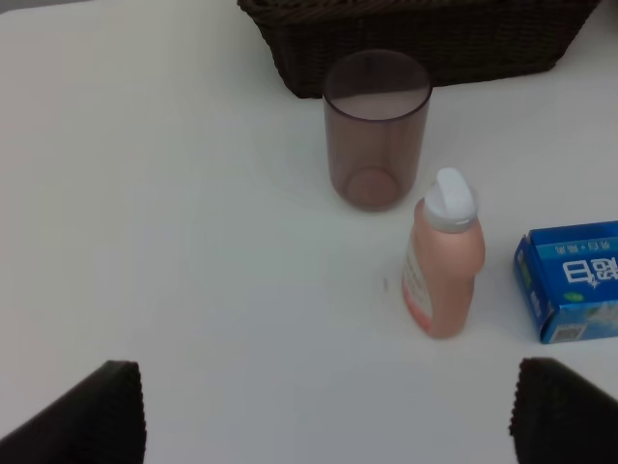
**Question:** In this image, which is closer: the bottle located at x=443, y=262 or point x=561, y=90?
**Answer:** the bottle located at x=443, y=262

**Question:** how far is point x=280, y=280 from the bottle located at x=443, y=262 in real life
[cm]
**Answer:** 14 cm

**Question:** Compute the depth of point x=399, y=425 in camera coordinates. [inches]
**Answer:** 14 in

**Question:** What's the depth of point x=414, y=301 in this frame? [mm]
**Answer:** 375 mm

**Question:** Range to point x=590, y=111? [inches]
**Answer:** 20 in

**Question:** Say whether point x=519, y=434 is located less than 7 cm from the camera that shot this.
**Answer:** no

